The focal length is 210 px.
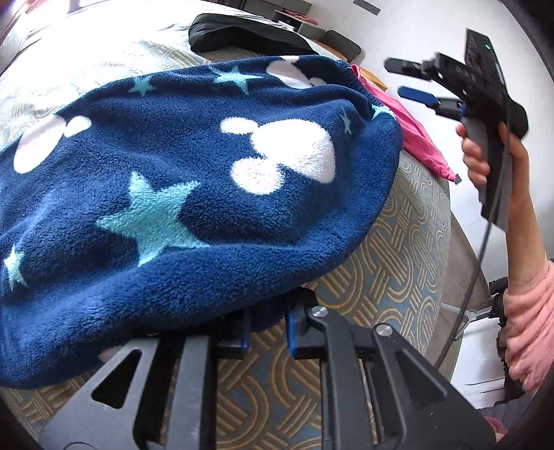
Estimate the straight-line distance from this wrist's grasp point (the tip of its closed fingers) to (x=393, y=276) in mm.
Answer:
140

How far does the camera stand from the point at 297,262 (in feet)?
0.283

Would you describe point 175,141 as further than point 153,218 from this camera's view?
Yes

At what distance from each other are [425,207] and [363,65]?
190.1cm

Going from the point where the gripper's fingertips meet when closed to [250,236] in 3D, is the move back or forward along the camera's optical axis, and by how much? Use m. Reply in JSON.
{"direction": "back", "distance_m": 0.027}

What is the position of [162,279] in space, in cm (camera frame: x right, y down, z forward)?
(-3.7, 2.0, 6.5)

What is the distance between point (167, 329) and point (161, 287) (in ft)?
0.053

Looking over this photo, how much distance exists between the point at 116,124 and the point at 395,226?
0.289 metres

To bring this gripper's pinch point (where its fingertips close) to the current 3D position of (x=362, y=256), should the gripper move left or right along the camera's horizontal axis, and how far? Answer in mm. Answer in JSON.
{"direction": "right", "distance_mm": 85}

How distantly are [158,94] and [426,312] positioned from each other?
1.151 ft

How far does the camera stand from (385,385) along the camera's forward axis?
0.144 ft

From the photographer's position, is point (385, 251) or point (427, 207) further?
point (427, 207)

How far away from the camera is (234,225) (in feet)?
0.331

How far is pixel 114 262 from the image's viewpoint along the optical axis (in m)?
0.079

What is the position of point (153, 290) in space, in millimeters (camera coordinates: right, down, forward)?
(-39, 24, 62)

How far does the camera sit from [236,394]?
9.6 centimetres

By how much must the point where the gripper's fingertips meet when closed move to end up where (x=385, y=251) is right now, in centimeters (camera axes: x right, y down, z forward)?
(12.1, -0.3, 6.5)

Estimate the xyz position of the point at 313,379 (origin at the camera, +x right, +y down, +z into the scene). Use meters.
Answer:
(0.031, 0.109, 0.115)

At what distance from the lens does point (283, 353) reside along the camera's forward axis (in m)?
0.119

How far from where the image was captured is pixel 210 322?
0.073m

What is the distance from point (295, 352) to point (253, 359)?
6.3cm

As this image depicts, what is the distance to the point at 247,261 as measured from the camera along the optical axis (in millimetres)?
78

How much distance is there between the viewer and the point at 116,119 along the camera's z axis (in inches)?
4.40

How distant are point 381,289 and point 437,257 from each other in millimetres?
157

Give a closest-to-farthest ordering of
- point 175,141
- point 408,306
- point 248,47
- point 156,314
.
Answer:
point 156,314 → point 175,141 → point 408,306 → point 248,47

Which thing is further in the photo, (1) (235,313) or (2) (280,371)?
(2) (280,371)

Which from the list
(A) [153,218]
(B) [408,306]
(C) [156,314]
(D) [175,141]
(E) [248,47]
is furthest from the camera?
(E) [248,47]
